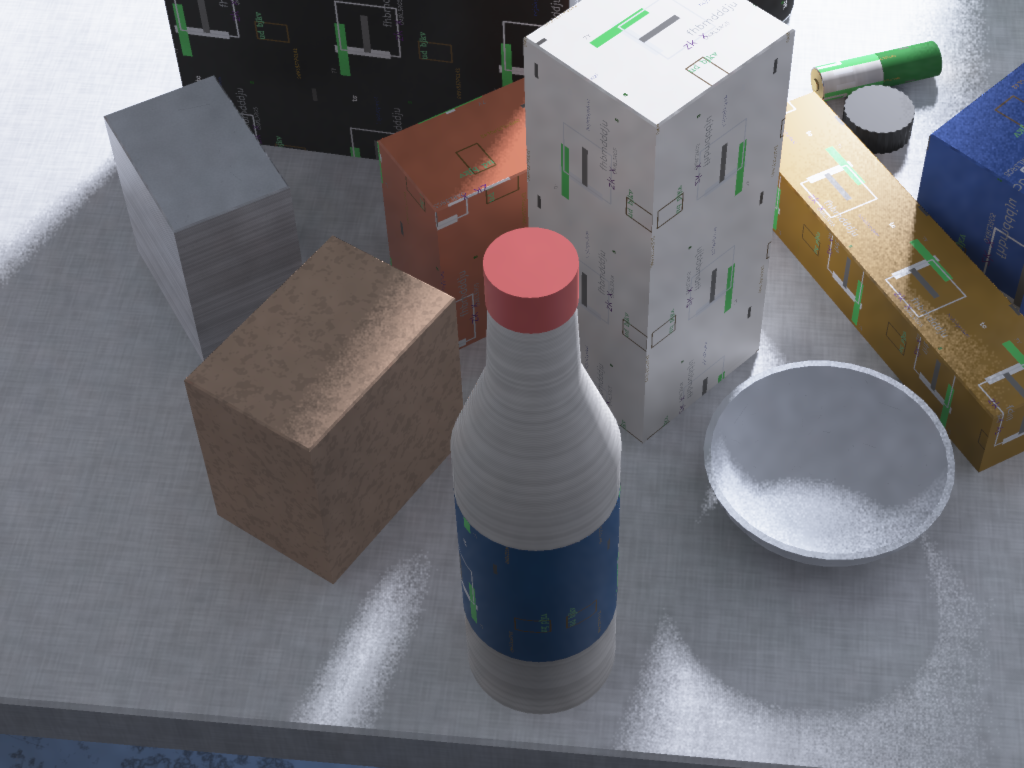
I'd like to know the width of the bottle at 537,489. (Unit: cm)
Answer: Around 6 centimetres, I'd say.
need width of the bowl at 828,462
(Unit: cm)
Answer: Approximately 10 centimetres.
Which sits closer to the camera, the bottle at 537,489 or the bowl at 828,462, in this frame?
Answer: It looks like the bottle is nearer.
depth of the battery at 877,70
(Unit: cm)
Answer: It's roughly 97 centimetres from the lens.
I'd like the distance from the camera to the box at 204,208. (Unit: cm)
Answer: It's about 82 centimetres away.
